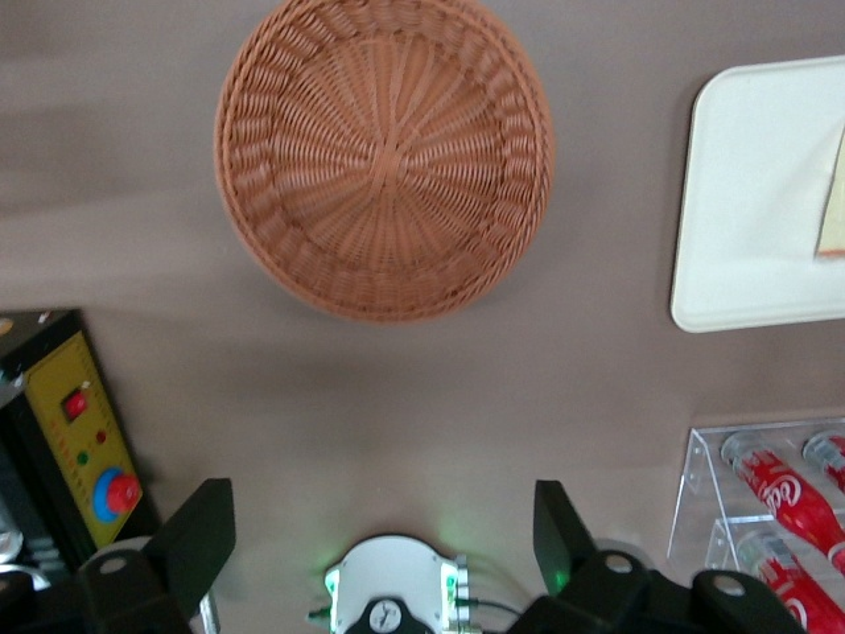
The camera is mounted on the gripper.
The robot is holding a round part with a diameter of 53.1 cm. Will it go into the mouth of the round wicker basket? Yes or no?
No
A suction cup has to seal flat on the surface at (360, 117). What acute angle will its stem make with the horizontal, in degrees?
85 degrees
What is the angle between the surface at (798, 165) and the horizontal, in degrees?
0 degrees
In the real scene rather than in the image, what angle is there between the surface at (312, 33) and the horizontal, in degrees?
60 degrees
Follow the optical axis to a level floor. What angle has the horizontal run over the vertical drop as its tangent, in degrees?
25 degrees
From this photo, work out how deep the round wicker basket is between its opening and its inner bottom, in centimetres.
4.8 cm
